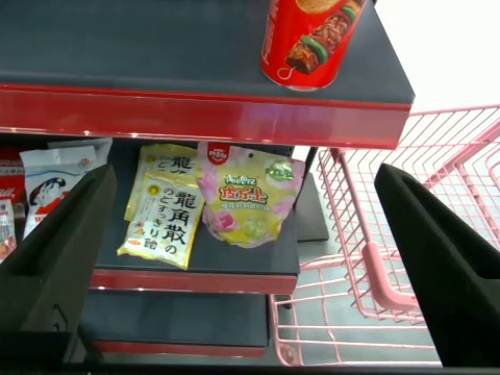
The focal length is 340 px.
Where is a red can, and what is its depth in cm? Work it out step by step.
Location: (309, 29)
Edges: (266, 33), (346, 47)
Size in the image = √((346 - 266)² + (47 - 33)²) = 81 px
Physical size ≈ 6.0 cm
Depth = focal length × physical size / size in the image = 340 × 6.0 / 81 = 25.2 cm
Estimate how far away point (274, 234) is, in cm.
64.5
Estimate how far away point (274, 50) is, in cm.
25.8
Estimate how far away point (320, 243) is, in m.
1.20
